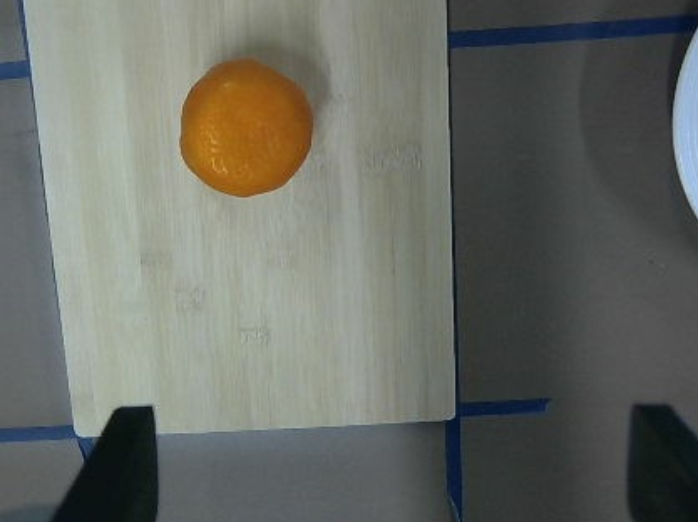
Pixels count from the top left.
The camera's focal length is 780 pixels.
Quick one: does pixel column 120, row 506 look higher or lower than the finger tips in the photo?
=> lower
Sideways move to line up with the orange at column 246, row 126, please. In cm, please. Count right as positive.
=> -5.4
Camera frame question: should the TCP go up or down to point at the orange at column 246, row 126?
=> up
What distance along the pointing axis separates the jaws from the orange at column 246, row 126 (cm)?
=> 23.6
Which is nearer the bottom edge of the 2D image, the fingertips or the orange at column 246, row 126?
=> the fingertips
